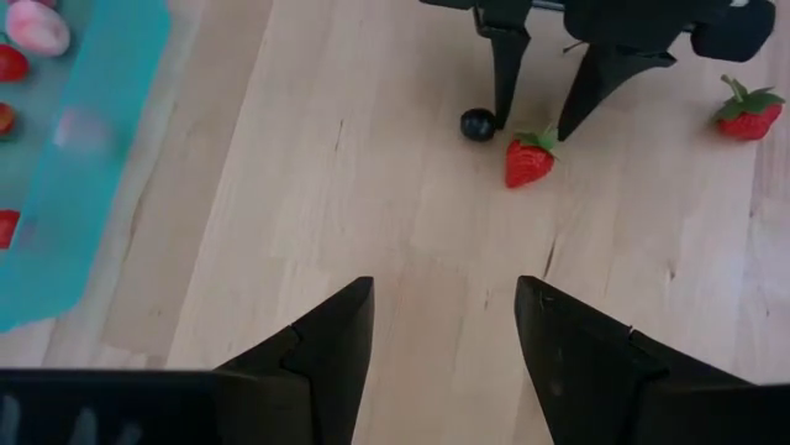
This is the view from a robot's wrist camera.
Measured across, the small dark round fruit located at column 478, row 127 comes to 1 in.
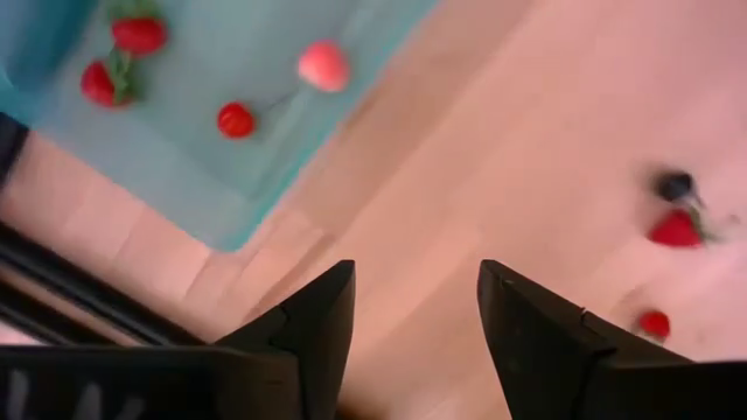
Measured across, the small red fruit located at column 235, row 116 comes to 1 in.
